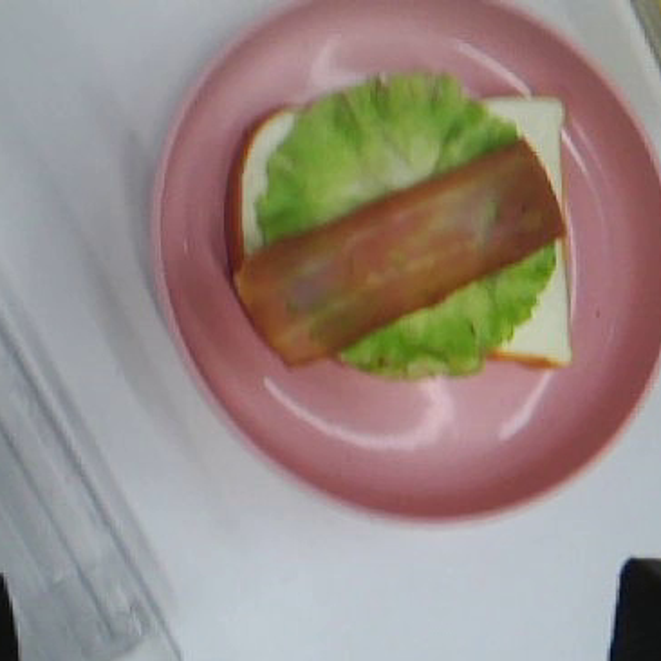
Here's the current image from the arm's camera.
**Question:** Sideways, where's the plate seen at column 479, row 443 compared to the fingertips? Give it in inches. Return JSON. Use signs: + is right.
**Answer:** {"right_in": 2.8}

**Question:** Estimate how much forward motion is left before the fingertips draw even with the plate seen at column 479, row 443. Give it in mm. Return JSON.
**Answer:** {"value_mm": 223}

